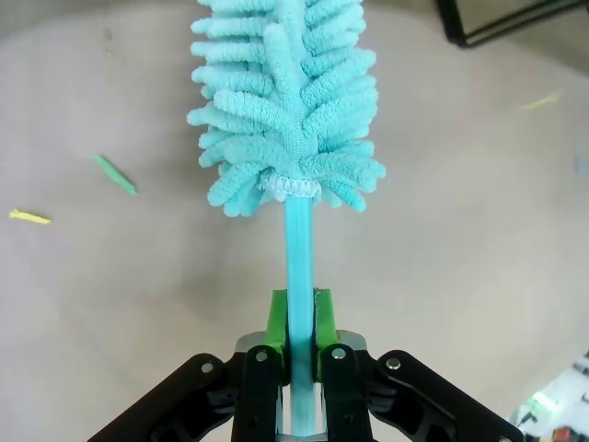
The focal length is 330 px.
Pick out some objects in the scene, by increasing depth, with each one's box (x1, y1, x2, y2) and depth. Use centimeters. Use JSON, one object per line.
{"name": "green strip", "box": [315, 289, 340, 381], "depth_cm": 12.0}
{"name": "green strip", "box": [264, 290, 287, 361], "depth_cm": 12.1}
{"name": "yellow strip", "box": [9, 209, 52, 225], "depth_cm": 15.7}
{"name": "green strip", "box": [93, 156, 137, 195], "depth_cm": 17.5}
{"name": "black metal frame", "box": [436, 0, 589, 48], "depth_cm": 21.0}
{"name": "yellow strip", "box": [520, 92, 562, 110], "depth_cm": 28.1}

